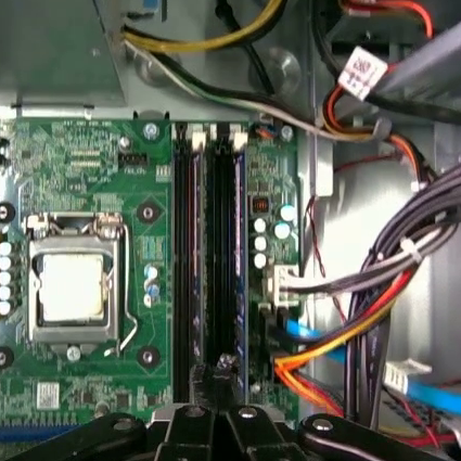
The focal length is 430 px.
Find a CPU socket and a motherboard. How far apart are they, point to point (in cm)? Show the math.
CPU socket: at (77, 251), depth ≈ 21.9 cm
Motherboard: at (43, 272), depth ≈ 21.8 cm
Difference in the image plane ≈ 2.0 cm
Depth difference = 21.9 - 21.8 = 0.1 cm
Distance = √(difference in the image plane² + depth difference²) = √(2.0² + 0.1²) = 2.0 cm
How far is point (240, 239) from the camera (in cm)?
21.1
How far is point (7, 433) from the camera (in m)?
0.215
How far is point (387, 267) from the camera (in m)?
0.179
